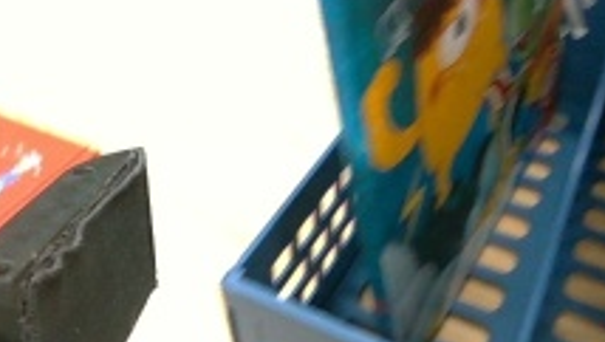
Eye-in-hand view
Is the blue picture book near <448, 57> less than 0.091 m away from where the picture was taken?
no
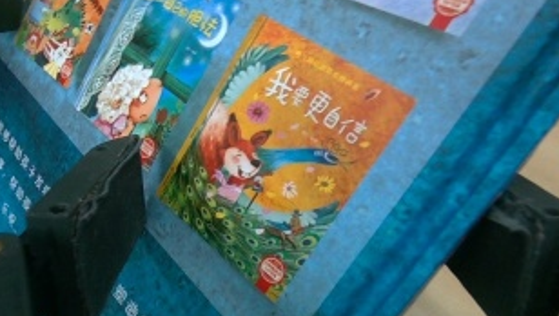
Is the book near <423, 71> less than 0.04 m away from where the picture was taken?
no
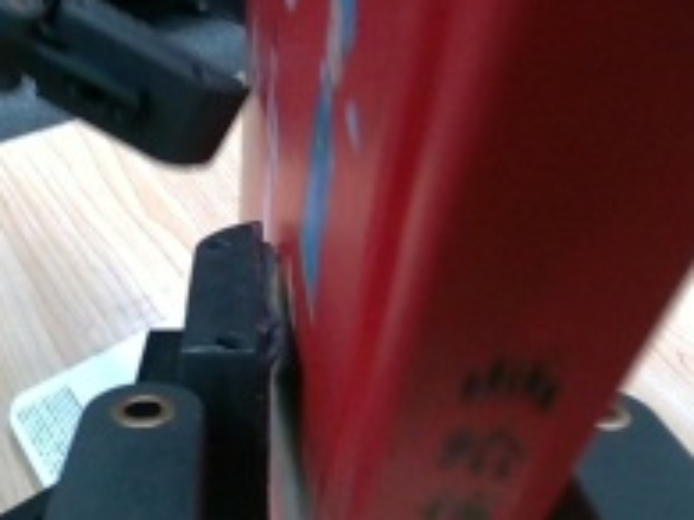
Is pixel <151, 486> less than 0.1 m away from where the picture was taken?
yes
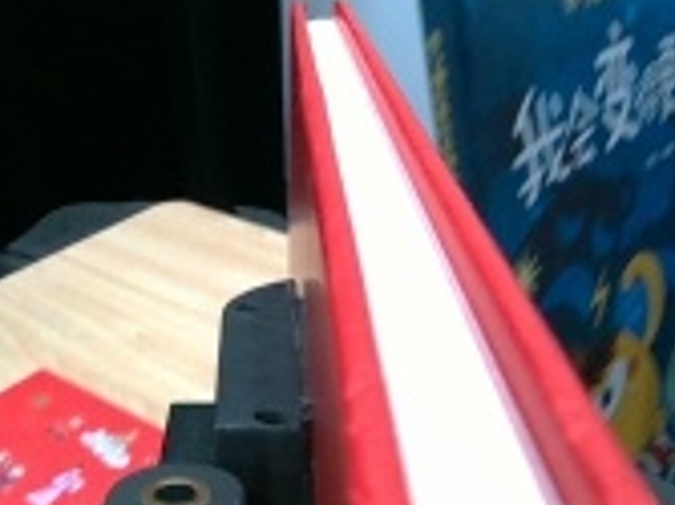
Is pixel <268, 450> less than 0.05 m away from where the picture was taken?
no
